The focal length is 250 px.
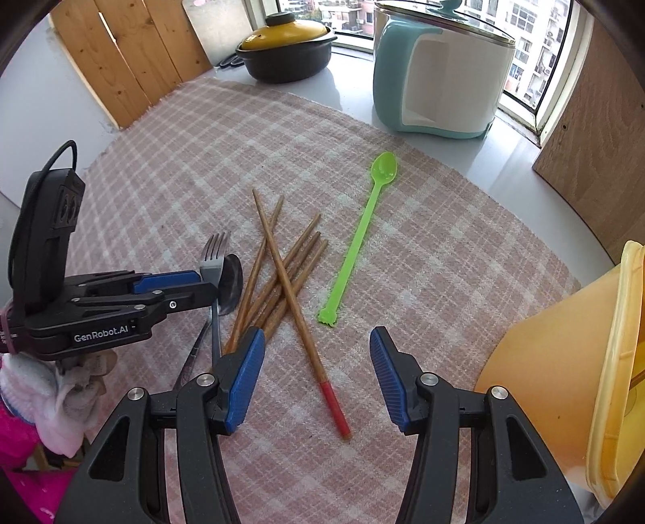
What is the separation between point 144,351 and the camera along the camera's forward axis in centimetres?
18.6

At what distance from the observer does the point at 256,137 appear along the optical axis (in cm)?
26.7

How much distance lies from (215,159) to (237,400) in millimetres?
277

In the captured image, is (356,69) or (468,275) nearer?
(468,275)

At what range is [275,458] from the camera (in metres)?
0.145

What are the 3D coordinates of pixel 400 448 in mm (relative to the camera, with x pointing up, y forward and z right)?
(-130, 138, 60)

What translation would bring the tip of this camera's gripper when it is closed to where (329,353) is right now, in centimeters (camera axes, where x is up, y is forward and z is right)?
(-2.5, 4.3, 0.7)

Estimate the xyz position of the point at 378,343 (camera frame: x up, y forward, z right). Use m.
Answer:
(-0.034, 0.105, 0.027)

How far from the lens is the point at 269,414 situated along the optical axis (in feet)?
0.522

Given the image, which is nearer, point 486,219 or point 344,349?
point 344,349

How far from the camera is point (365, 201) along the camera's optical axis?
214mm

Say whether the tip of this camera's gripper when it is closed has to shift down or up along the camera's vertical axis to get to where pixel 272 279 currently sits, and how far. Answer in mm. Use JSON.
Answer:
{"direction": "up", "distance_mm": 28}

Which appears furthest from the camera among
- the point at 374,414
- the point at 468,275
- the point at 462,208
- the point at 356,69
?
the point at 356,69

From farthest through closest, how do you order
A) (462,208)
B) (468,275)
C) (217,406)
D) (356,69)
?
(356,69) → (462,208) → (468,275) → (217,406)

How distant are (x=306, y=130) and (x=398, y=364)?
0.268 meters

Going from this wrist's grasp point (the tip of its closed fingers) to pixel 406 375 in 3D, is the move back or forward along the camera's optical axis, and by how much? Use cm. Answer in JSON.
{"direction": "back", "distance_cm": 4.9}

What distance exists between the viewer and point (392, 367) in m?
0.086

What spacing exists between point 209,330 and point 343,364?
0.367ft

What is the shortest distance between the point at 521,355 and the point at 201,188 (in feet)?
1.065

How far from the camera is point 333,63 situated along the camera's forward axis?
344 millimetres

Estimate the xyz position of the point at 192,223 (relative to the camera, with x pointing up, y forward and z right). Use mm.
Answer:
(46, 231, -130)

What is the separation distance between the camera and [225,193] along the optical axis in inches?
9.39

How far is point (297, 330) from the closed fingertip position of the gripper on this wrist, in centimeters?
5.5

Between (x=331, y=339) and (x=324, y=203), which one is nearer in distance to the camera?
(x=331, y=339)

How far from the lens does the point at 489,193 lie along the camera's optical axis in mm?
207

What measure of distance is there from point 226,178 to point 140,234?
12.6cm

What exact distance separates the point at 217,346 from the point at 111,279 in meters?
0.105
